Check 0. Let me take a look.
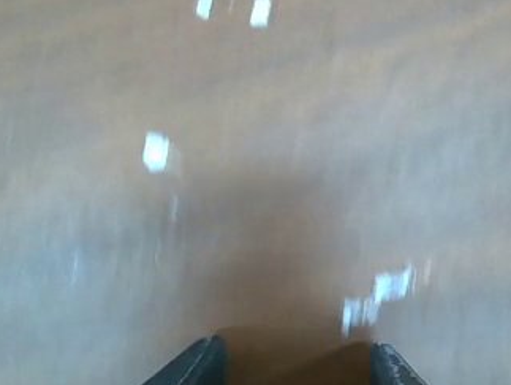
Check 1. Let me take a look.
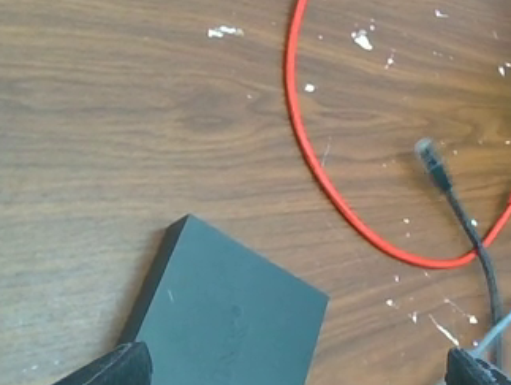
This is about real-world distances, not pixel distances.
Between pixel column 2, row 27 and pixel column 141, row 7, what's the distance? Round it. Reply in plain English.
That's roughly 8 centimetres.

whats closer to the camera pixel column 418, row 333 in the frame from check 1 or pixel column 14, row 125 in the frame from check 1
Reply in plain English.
Pixel column 14, row 125 in the frame from check 1 is nearer the lens.

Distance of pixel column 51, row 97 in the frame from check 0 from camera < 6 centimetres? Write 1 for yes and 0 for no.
0

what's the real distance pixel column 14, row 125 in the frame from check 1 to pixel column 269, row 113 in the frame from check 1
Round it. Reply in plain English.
Looks like 16 centimetres.

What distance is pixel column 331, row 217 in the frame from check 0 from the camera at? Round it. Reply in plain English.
Maybe 15 centimetres.

